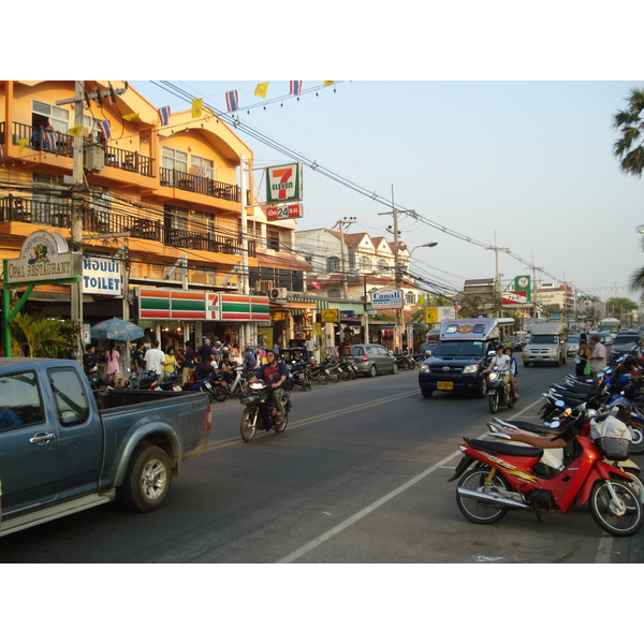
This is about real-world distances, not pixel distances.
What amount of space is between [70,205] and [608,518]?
16.9 meters

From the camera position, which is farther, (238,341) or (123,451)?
(238,341)

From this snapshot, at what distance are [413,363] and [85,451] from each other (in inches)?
1289

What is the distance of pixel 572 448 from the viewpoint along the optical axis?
20.9 ft

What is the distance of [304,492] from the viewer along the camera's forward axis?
758 centimetres

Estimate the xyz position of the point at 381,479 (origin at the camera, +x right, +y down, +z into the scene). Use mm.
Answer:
(815, 2153, 8234)

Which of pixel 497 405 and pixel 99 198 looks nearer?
pixel 497 405

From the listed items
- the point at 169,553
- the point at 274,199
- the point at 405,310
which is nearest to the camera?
the point at 169,553

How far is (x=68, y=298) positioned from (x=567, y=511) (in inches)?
765

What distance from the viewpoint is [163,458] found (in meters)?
6.96

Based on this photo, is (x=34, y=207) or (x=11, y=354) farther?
(x=34, y=207)

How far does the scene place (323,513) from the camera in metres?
6.61

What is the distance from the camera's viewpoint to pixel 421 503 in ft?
23.1

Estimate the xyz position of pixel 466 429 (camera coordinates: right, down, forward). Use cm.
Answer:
(293, 219, 1222)

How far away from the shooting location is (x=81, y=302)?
17.4m

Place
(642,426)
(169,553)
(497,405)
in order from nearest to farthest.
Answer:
(169,553), (642,426), (497,405)

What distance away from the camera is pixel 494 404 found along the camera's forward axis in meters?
14.5

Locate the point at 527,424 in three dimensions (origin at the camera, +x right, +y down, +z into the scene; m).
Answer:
(2.50, 1.25, 7.33)

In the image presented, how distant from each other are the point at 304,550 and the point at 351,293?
52945mm

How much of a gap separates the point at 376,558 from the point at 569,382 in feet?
23.5

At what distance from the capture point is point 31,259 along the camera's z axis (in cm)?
1588

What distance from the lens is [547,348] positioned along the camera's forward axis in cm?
3275

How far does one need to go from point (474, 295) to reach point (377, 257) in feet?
44.8
